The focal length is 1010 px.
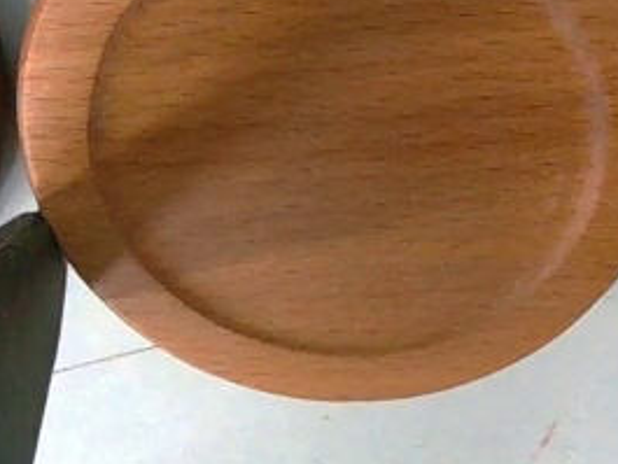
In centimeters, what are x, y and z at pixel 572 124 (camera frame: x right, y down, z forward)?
(3.4, -1.4, 12.9)

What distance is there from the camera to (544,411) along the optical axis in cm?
16.9

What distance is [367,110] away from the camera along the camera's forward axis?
0.424ft

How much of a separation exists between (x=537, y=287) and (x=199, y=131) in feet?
0.171

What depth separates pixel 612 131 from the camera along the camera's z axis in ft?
0.422

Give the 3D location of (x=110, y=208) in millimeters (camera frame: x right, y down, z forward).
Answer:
(-27, -3, 139)

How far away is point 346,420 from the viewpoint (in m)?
0.172

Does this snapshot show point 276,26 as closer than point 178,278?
Yes

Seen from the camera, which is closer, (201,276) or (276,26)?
(276,26)

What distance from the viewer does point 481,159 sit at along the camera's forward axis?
0.434 feet

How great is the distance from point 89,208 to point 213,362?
0.031 m

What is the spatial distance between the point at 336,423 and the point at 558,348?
0.128ft

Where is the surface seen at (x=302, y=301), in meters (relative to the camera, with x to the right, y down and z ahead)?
(-0.001, 0.010, 0.146)

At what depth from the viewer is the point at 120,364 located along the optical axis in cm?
16.8

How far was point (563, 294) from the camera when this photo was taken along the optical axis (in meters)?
0.143

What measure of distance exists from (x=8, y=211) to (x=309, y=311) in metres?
0.047

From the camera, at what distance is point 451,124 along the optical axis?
130 mm

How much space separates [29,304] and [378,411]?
0.065 m

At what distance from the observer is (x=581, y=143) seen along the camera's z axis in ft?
0.426

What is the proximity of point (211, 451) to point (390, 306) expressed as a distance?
0.165ft
